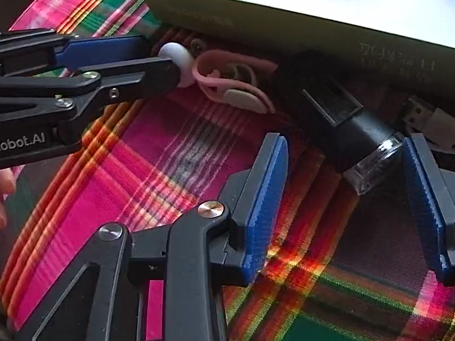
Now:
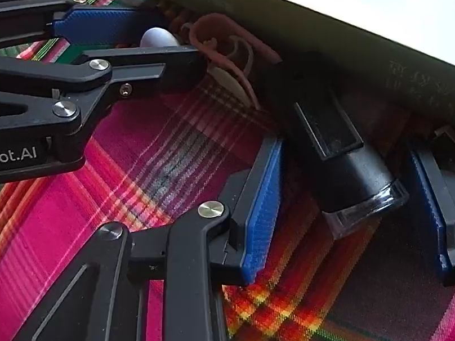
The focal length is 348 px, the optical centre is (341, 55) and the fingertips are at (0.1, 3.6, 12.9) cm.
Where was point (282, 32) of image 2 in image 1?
[273, 35]
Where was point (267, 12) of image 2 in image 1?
[262, 21]
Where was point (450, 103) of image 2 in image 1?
[417, 72]
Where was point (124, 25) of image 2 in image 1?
[129, 49]
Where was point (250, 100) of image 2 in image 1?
[263, 102]
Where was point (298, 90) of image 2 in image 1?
[303, 80]
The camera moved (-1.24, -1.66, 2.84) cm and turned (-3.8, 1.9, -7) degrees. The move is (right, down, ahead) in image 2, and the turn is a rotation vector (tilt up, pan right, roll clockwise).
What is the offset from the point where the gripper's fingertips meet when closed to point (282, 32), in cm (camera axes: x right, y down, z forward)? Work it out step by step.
Same point in image 1: (273, 35)
Lens distortion: small
With the camera's turn undone = (273, 35) rotated by (3.8, -1.9, 7) degrees = (265, 3)
Disparity in y = 3 - 32 = -29 px
Pixels from centre = 3 - 55 = -52 px
Depth = (focal length · move down - pixels from centre · move ahead) / disparity = (348 · (-1.66) - (-52) · 2.84) / (-29) = (-577.68 - (-147.68)) / (-29) = -430 / (-29) = 14.8 cm
Right of the camera = (x - centre x) · depth / focal length = (282 - 341) · 14.8 / 348 = -2.5 cm
Down from the camera = (y - centre y) · depth / focal length = (32 - 55) · 14.8 / 348 = -1.0 cm
From the fingertips = (right, down, depth) - fingertips = (-2.5, -1.0, 14.8) - (0.1, 3.6, 12.9) = (-2.6, -4.6, 1.9) cm
Between the fingers? no
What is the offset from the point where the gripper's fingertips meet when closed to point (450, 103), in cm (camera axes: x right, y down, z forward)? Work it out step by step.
Same point in image 1: (417, 72)
Lens distortion: small
With the camera's turn undone = (417, 72) rotated by (3.8, -1.9, 7) degrees = (404, 57)
Disparity in x = 404 - 450 = -46 px
Pixels from centre = 404 - 341 = 63 px
Depth = (focal length · move right - pixels from centre · move ahead) / disparity = (348 · (-1.24) - 63 · 2.84) / (-46) = (-431.52 - 178.92) / (-46) = -610.44 / (-46) = 13.3 cm
Right of the camera ≈ 4.4 cm
Down from the camera ≈ 1.9 cm
From the fingertips = (right, down, depth) - fingertips = (4.4, 1.9, 13.3) - (0.1, 3.6, 12.9) = (4.3, -1.7, 0.4) cm
Between the fingers? maybe
